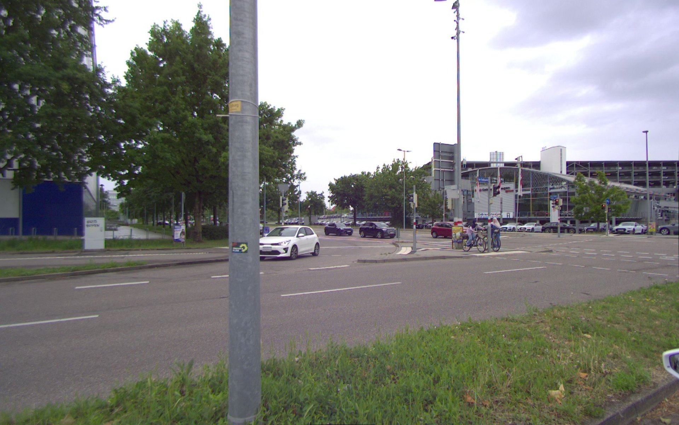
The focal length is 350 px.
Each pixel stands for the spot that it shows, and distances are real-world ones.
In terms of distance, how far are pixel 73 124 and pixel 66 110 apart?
3.08ft

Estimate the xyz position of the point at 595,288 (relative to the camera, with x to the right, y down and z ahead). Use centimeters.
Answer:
(540, 149, 741)

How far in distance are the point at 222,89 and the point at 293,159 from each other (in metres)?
35.9

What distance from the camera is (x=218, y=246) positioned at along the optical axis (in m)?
19.5

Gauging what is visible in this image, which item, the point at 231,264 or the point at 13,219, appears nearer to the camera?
the point at 231,264

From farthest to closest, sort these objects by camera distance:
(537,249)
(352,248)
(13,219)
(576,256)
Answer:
(13,219), (352,248), (537,249), (576,256)

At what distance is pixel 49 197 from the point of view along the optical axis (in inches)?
1204

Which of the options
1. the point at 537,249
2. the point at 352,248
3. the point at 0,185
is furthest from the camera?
the point at 0,185

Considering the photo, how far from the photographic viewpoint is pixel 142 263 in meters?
11.9

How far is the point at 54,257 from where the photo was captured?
12537 mm

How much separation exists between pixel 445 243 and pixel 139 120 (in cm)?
1995

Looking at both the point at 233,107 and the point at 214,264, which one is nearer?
the point at 233,107

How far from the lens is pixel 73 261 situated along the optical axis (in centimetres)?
1144

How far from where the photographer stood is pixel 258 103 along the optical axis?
2092 millimetres

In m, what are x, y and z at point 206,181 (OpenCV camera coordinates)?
(-9.30, -2.20, 23.95)

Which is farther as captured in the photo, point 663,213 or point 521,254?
point 663,213

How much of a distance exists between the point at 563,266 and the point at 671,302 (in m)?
5.89

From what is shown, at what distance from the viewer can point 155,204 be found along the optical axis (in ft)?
207

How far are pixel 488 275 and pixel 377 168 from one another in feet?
204

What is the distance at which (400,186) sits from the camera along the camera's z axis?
62.4m

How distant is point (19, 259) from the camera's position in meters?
12.1

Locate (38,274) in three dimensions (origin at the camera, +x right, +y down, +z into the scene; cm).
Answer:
(-848, 159, 972)

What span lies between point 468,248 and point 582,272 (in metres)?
7.97
